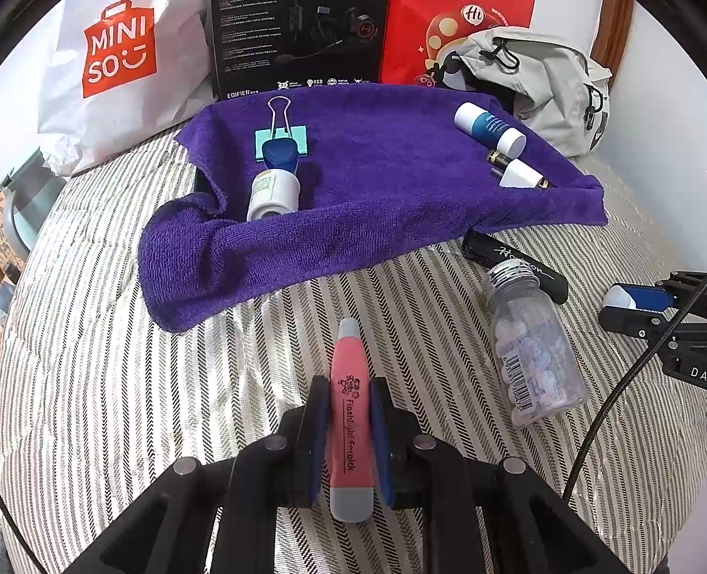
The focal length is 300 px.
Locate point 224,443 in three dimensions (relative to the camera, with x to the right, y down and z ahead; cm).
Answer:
(-5.5, 6.6, 10.5)

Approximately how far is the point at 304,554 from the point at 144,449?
86mm

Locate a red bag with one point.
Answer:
[448,20]

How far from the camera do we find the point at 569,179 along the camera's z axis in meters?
0.22

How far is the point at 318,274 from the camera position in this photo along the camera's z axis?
15.5 cm

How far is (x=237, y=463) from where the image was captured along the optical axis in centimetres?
6.4

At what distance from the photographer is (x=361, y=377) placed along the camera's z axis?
0.12 meters

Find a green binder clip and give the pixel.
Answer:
[281,133]

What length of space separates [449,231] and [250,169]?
15.4cm

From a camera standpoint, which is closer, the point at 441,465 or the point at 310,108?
the point at 441,465

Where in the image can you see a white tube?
(272,196)

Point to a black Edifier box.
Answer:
(299, 29)

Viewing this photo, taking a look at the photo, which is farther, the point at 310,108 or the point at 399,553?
the point at 310,108

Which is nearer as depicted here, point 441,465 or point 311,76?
point 441,465

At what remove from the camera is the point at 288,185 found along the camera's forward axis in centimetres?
15.8

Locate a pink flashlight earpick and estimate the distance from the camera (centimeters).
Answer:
[349,410], 10.7 centimeters

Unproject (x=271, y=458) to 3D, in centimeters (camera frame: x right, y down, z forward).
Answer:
(-2.2, 4.6, 6.8)

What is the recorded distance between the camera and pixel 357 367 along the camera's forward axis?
118 mm

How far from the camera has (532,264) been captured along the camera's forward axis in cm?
16.4

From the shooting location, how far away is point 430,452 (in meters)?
0.07

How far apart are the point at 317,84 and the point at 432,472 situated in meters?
0.41

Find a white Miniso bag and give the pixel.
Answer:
(115,63)

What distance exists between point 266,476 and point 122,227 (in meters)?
0.22
